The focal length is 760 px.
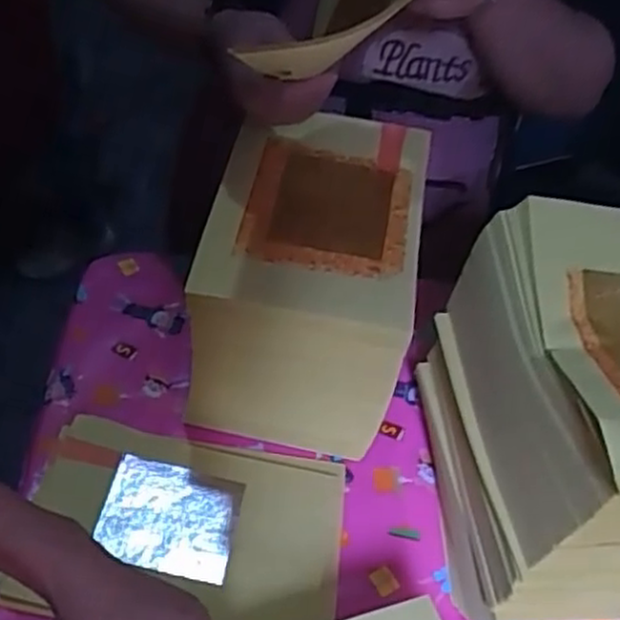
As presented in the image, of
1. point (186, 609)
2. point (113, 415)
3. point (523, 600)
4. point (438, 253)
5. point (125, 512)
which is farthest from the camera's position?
point (438, 253)

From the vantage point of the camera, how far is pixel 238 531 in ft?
1.964

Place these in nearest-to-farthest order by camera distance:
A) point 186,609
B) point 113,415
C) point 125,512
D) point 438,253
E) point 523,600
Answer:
point 186,609
point 523,600
point 125,512
point 113,415
point 438,253

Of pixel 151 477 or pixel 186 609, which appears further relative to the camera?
pixel 151 477

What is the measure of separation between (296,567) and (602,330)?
28.5 cm

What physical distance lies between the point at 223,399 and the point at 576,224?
299 millimetres

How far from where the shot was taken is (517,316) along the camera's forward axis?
1.760 feet

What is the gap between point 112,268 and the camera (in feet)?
2.474

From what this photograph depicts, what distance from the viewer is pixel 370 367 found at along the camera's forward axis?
556 mm

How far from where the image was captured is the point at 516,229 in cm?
54.6

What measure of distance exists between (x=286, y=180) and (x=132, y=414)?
246mm

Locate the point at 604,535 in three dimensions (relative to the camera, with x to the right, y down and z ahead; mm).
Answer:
(178, 137, 465)

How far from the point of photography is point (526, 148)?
134.6 cm

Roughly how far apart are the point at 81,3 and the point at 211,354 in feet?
3.500

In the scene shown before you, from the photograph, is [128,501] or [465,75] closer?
[128,501]

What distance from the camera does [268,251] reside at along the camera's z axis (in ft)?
1.819

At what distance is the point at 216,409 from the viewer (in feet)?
2.084

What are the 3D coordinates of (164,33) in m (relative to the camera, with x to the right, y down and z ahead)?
(-0.133, -0.251, 0.697)

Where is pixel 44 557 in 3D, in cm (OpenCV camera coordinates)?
(-14.0, 13.0, 38.4)

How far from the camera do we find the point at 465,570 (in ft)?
1.885

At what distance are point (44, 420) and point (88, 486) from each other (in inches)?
2.85

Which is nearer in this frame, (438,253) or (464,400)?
(464,400)

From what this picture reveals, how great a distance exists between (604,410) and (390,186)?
0.254m
